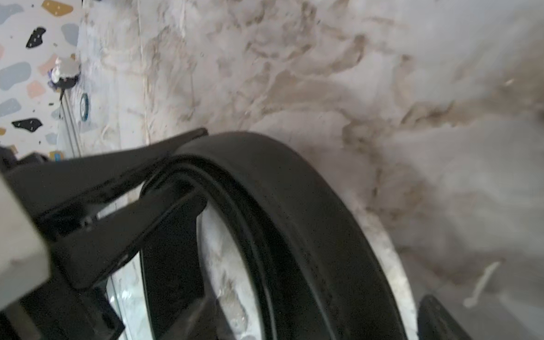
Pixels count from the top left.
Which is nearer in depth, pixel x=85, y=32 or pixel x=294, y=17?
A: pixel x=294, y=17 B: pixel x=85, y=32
A: pixel x=294, y=17
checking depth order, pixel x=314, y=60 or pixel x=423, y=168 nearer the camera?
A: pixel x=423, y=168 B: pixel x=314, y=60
A: pixel x=423, y=168
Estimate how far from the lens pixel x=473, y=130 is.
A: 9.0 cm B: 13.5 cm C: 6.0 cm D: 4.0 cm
A: 9.0 cm
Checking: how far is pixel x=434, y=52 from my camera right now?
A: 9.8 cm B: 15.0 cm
A: 9.8 cm
